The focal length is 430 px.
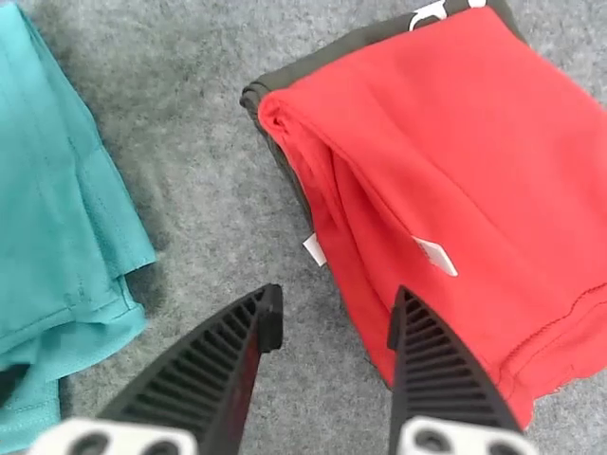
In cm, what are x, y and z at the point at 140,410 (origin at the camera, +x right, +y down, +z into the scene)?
(-3.3, 3.5, 8.1)

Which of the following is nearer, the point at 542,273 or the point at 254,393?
the point at 542,273

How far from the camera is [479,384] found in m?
0.089

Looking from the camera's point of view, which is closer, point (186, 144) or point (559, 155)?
point (559, 155)

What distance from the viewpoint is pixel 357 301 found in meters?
0.182

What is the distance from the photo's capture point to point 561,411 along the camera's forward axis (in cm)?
22.5

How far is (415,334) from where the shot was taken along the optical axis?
0.355ft

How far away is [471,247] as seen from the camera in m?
0.170

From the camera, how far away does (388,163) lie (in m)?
0.157

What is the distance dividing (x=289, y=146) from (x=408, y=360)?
10.0cm

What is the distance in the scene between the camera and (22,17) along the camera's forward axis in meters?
0.188

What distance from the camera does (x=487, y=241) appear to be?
17.3cm

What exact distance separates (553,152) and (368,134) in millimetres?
89

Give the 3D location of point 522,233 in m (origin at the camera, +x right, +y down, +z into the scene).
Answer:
(0.087, 0.002, 0.179)

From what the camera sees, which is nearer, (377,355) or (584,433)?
(377,355)

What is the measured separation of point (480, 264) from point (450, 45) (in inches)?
4.01

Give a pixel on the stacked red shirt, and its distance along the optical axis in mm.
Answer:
(456, 142), 182 mm

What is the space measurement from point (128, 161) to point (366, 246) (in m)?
0.128
